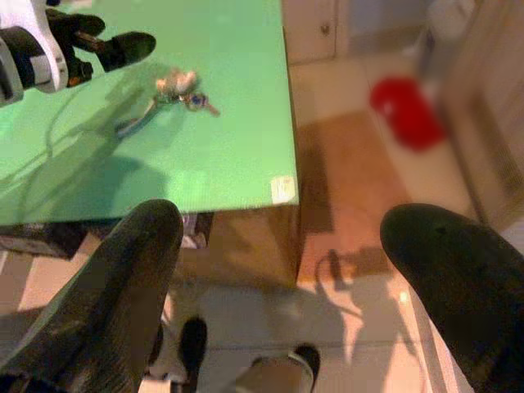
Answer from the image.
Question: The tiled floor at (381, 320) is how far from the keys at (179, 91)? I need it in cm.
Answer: 63.8

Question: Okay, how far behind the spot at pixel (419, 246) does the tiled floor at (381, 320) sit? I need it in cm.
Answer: 64.7

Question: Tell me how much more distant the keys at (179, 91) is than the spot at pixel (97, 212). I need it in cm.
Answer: 5.7

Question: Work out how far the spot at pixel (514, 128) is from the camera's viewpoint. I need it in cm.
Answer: 60.4

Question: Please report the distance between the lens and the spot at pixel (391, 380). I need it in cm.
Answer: 67.9

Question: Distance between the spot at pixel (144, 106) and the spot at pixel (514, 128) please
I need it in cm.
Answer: 64.5

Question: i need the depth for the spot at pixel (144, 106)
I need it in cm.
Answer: 42.0

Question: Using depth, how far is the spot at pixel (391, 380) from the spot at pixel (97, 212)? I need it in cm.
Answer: 66.3

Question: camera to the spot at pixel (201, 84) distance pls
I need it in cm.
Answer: 42.4

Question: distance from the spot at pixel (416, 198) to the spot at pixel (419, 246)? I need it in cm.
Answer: 84.8

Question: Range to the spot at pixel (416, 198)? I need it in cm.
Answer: 85.1

